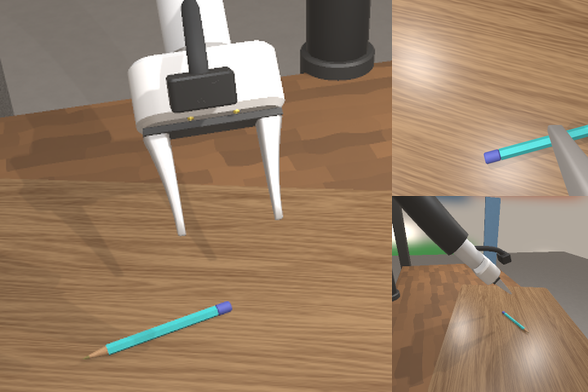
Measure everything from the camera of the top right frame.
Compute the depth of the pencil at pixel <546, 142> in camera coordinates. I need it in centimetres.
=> The camera is 17.1 cm from the pencil at pixel <546, 142>.
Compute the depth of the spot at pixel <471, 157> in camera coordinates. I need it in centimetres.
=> The camera is 17.6 cm from the spot at pixel <471, 157>.
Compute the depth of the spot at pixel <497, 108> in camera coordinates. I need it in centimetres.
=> The camera is 19.0 cm from the spot at pixel <497, 108>.
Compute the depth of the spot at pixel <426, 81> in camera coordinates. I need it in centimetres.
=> The camera is 20.0 cm from the spot at pixel <426, 81>.
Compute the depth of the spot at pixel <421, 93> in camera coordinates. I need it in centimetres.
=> The camera is 19.6 cm from the spot at pixel <421, 93>.
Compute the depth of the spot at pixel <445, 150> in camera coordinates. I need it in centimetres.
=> The camera is 17.9 cm from the spot at pixel <445, 150>.
